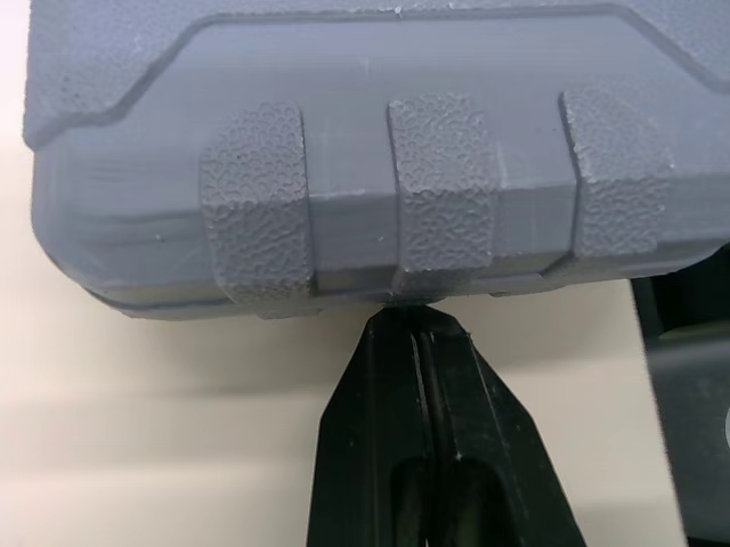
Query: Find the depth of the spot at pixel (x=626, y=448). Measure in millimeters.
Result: Depth: 98mm.
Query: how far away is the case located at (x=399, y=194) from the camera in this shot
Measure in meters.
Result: It's about 0.055m away.
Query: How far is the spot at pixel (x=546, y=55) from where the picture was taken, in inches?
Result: About 2.4in from the camera.
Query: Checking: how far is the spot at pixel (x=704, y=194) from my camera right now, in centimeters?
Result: About 6.0cm from the camera.
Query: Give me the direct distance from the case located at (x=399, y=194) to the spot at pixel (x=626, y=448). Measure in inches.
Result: Close to 3.3in.
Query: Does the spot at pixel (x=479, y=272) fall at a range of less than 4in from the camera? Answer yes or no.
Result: Yes
